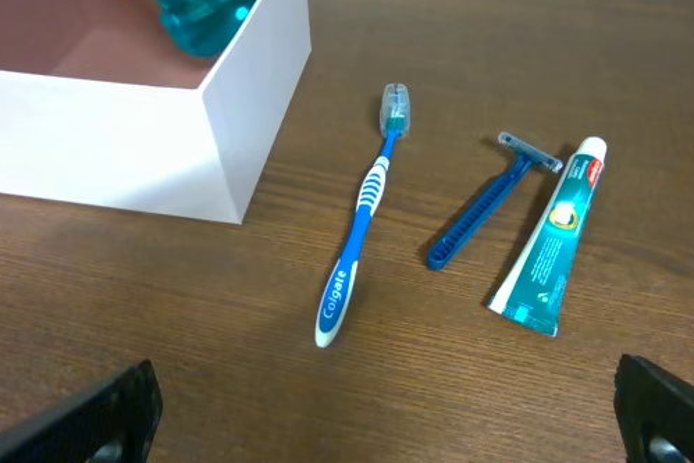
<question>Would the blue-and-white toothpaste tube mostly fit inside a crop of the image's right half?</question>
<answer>Yes.</answer>
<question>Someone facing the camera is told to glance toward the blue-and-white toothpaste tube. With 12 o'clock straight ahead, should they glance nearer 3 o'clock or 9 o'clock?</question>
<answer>9 o'clock.</answer>
